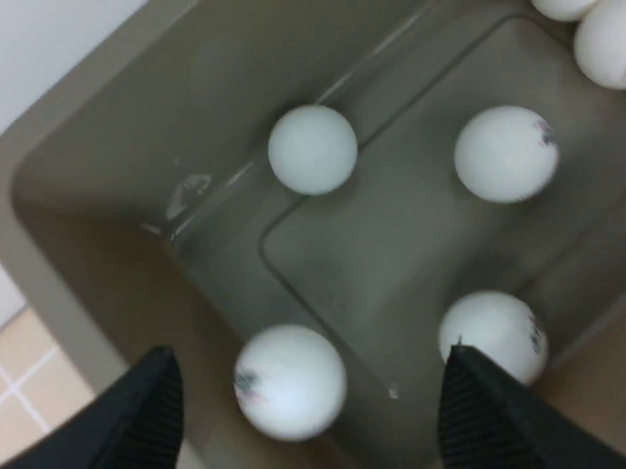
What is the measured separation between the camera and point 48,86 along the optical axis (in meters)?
0.217

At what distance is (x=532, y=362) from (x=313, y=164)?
0.397 feet

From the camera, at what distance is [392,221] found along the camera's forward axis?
28.0 cm

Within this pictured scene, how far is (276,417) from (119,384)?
126mm

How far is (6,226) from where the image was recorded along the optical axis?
0.678 ft

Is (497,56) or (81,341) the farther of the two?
(497,56)

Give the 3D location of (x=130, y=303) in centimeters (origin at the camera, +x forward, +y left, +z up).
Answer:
(22.1, 6.9, -2.6)

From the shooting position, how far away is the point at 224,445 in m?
0.194

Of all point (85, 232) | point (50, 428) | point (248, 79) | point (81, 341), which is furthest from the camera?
point (50, 428)

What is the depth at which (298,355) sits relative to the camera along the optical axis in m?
0.220

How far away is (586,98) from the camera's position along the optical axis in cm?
28.2

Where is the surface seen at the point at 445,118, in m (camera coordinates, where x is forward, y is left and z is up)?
(0.289, -0.064, 0.057)

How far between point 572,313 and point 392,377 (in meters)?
0.082

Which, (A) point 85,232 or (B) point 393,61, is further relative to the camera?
(B) point 393,61

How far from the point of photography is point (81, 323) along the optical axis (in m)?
0.193

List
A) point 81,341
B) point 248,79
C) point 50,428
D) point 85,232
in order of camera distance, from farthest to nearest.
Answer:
point 50,428 > point 248,79 > point 85,232 > point 81,341

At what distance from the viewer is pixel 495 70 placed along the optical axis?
0.293 m

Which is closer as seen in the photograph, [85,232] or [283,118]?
[85,232]

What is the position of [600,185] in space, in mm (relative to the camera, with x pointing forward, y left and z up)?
(270, -129, 22)

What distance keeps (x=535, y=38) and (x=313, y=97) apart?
0.367 ft

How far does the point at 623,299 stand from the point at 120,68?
22.4cm

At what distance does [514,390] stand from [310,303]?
7.15 inches

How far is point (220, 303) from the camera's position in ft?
0.924
